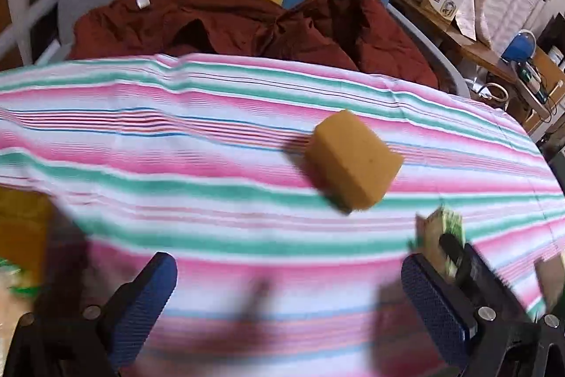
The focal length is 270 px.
Let's figure out how wide the tan sponge at (354, 167) is. Answer in millimetres. Roughly is fine. Return JSON. -> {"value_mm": 78}
What is the distance between the camera and the tan sponge at (354, 167) in millimetres? Roughly is fine. Return JSON. -> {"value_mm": 212}
